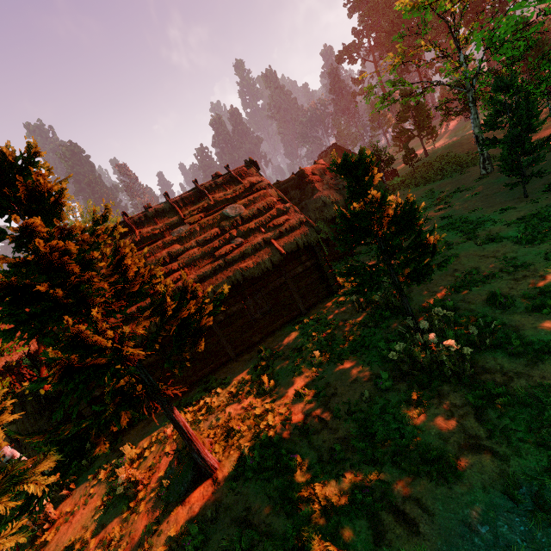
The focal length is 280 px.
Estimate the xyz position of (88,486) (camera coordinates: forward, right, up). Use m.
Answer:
(9.48, -6.45, -7.28)

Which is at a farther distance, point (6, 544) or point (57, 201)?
point (57, 201)

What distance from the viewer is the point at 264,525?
5.19m

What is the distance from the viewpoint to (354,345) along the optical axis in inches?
396

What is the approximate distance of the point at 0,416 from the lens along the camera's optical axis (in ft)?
12.1

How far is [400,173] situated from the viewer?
37.9m

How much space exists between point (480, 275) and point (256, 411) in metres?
9.50

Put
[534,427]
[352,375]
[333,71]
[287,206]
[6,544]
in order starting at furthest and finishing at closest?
[333,71] → [287,206] → [352,375] → [534,427] → [6,544]

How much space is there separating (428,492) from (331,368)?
4.54 metres

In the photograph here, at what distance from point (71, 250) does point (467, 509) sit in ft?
26.5

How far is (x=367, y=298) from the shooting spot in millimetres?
12359

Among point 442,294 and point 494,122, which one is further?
point 494,122

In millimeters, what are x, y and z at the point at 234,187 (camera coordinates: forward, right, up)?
(14891, -2210, 4770)

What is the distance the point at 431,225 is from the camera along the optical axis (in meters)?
17.5

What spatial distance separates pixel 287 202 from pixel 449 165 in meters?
23.7

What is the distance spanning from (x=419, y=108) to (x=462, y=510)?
40.3 m

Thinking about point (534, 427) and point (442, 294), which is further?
point (442, 294)

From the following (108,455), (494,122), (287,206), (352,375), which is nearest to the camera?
(352,375)

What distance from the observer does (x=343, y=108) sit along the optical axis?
245 ft

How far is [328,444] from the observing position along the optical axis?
6.84 metres

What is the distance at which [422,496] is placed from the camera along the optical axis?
16.4 feet

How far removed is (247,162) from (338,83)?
74643 mm

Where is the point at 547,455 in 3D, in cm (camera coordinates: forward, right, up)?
(473, 468, -308)
